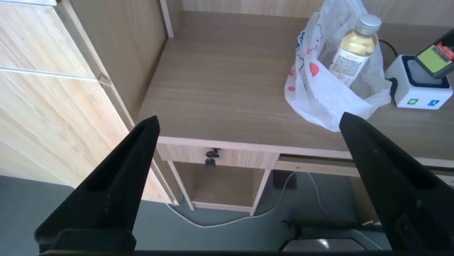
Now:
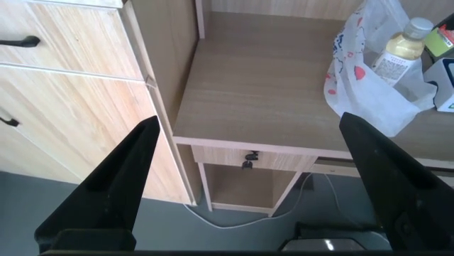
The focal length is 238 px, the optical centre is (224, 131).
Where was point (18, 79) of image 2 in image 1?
out of view
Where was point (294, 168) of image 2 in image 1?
[260, 166]
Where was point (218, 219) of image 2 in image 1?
[200, 218]
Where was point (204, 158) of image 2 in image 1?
[170, 156]
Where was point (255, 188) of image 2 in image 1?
[236, 186]
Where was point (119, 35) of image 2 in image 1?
[62, 33]
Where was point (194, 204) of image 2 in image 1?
[176, 203]
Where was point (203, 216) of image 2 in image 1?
[186, 215]
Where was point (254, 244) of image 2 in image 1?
[235, 242]
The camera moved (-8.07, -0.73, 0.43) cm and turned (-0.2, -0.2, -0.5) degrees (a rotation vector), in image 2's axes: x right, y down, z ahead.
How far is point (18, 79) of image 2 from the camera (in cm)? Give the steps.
In image 1: out of view, so can't triangulate
Estimated depth ≈ 45.5 cm
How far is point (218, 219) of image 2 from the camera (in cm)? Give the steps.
In image 1: (200, 218)
Lens distortion: small
Corrected for the turn = (200, 218) rotated by (0.2, 0.2, 0.5) degrees = (200, 217)
Parallax in x = 200 - 218 = -18 px
Pixels from centre = 200 - 224 = -24 px
Depth = (focal length · move right - pixels from centre · move ahead) / parallax = (238 · (-8.07) - (-24) · 0.43) / (-18) = (-1920.66 - (-10.32)) / (-18) = -1910.34 / (-18) = 106.1 cm
